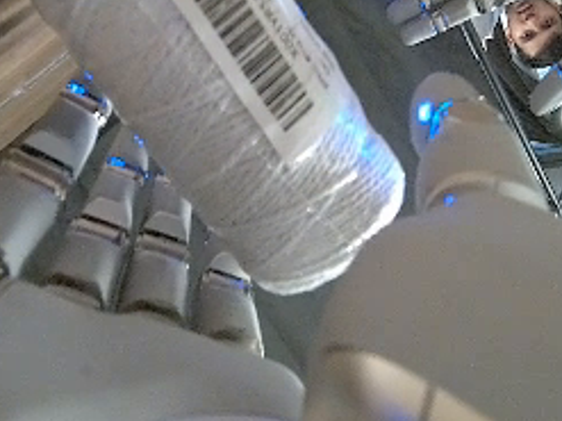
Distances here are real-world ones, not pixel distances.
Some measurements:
point-to-point distance the spot at (224, 149)–the spot at (180, 124) = 0.011 m
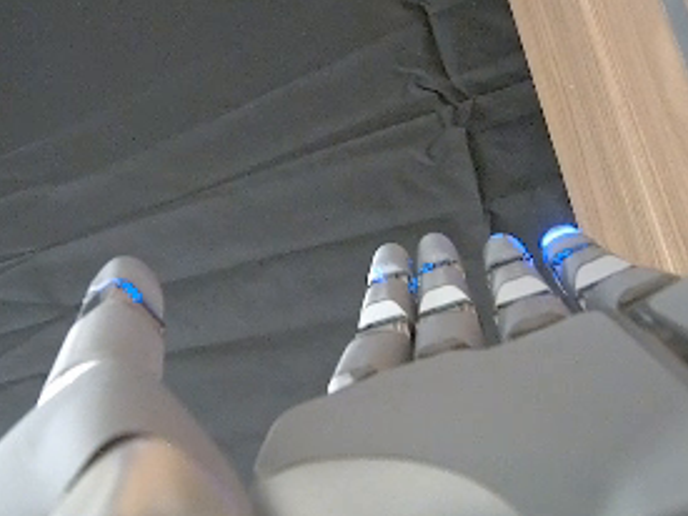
point-to-point distance the spot at (359, 226)–the spot at (243, 38) = 0.283 m
